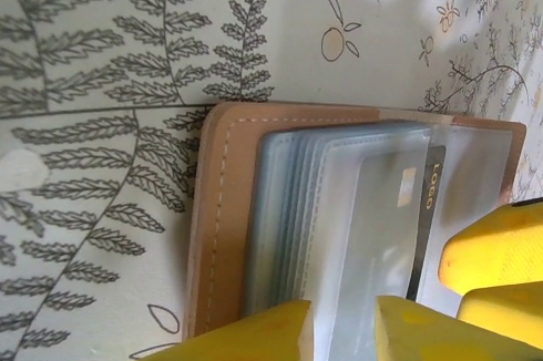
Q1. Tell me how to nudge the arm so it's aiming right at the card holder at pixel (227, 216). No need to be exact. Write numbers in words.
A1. Left: one inch / up: one inch.

